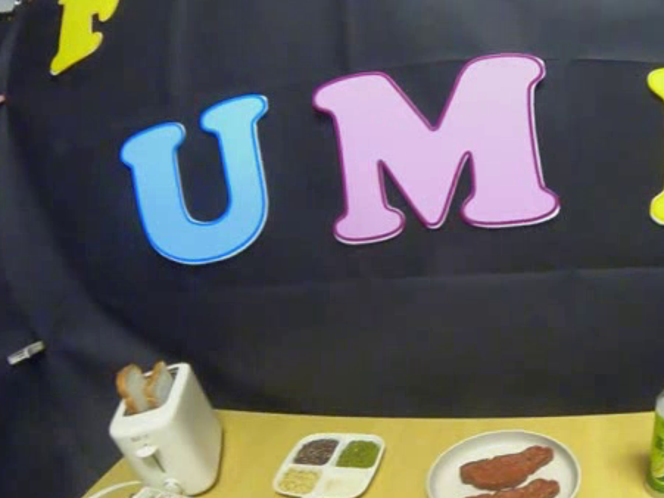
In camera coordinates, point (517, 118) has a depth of 656 mm.
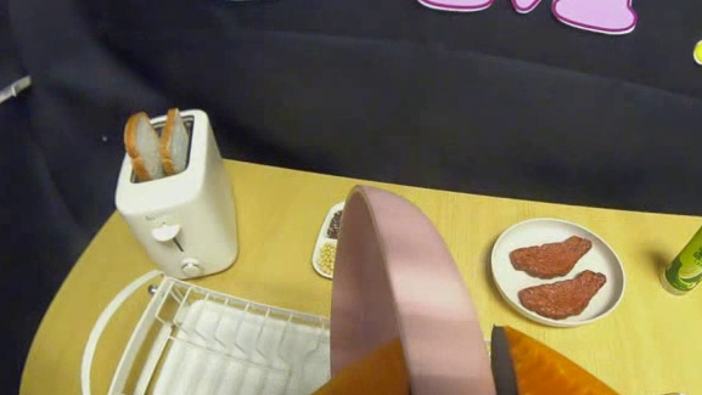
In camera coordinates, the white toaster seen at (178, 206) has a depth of 428 mm.
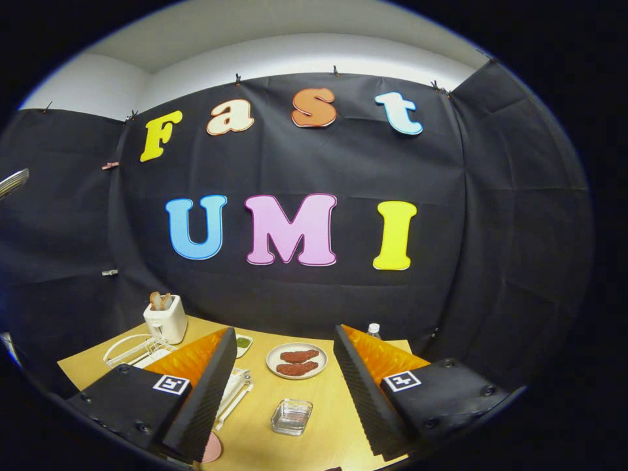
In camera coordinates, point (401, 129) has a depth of 749 mm.
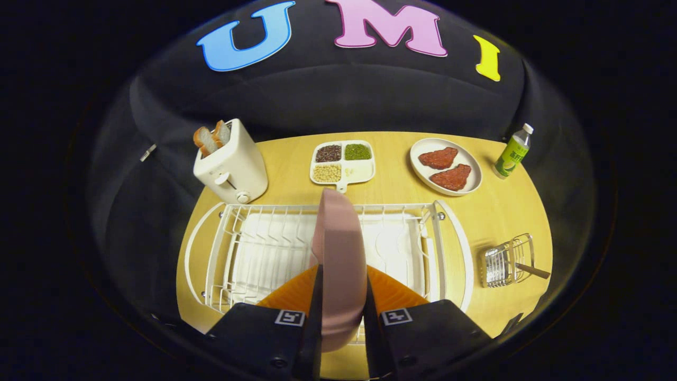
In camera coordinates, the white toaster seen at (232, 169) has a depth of 284 mm.
